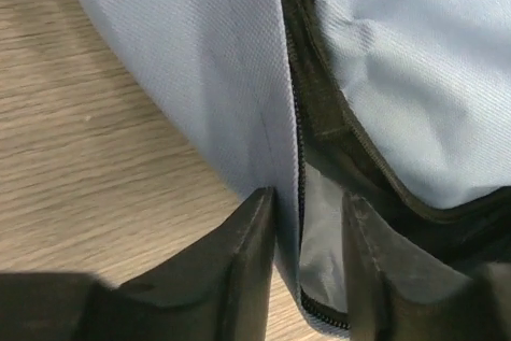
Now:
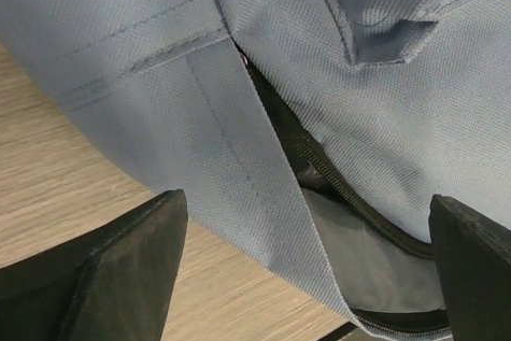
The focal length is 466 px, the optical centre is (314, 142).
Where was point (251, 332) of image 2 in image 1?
hidden
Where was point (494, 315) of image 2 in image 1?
on the gripper
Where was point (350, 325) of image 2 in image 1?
out of view
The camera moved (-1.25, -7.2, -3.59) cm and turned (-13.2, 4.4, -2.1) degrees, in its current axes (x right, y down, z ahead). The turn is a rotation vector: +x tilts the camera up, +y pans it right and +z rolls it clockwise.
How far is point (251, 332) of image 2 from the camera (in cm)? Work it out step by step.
In image 1: hidden, so can't triangulate
Depth by eye ≈ 28.1 cm
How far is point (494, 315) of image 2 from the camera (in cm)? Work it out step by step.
In image 1: it moves with the camera, so can't triangulate
Depth by eye ≈ 9.5 cm
